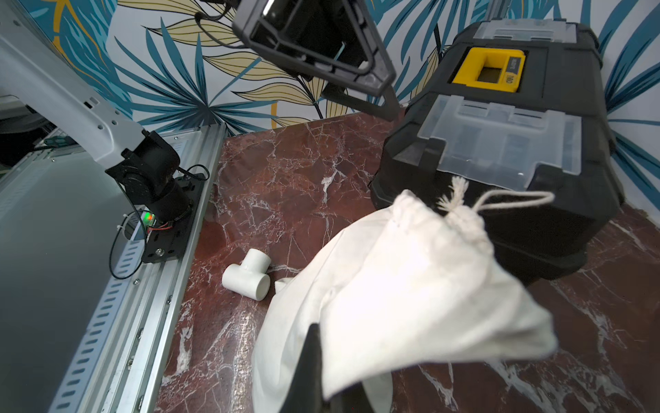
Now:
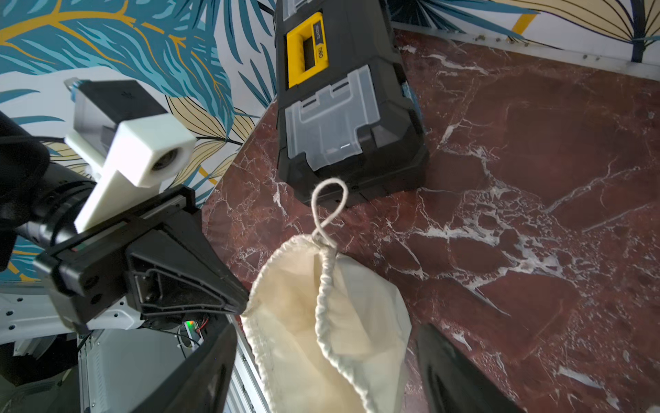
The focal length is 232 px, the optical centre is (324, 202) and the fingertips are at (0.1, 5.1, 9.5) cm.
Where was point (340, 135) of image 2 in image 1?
[507, 157]
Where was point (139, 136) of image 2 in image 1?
out of view
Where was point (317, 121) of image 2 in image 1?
[480, 126]
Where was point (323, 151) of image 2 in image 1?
[473, 157]
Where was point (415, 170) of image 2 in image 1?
[555, 273]
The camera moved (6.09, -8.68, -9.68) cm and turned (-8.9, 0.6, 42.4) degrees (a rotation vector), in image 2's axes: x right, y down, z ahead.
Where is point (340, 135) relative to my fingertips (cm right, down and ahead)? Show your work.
Same point in image 1: (507, 157)
Lens distortion: small
With the camera's turn undone = (507, 157) rotated by (8.9, -0.6, -42.4) degrees = (421, -1)
Parallax in y = -1 - 135 = -136 px
Pixels from centre = -1 - 202 = -203 px
Depth = (focal length · move down - pixels from centre · move ahead) / parallax = (232 · (-8.68) - (-203) · (-9.68)) / (-136) = (-2013.76 - 1965.04) / (-136) = -3978.8 / (-136) = 29.3 cm
Right of the camera ≈ 2.1 cm
Down from the camera ≈ -7.9 cm
Offset = (right, down, depth) - fingertips = (2.1, -7.9, 29.3) - (0.1, 5.1, 9.5) = (2.0, -13.0, 19.8) cm
Between the fingers? no
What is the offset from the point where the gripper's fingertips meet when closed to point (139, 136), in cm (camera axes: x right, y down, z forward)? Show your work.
Same point in image 1: out of view, so can't triangulate
Estimated depth ≈ 11.3 cm
Right of the camera ≈ -9.0 cm
Down from the camera ≈ -3.0 cm
Offset = (right, down, depth) - fingertips = (-9.0, -3.0, 11.3) - (0.1, 5.1, 9.5) = (-9.1, -8.1, 1.8) cm
Between the fingers? no
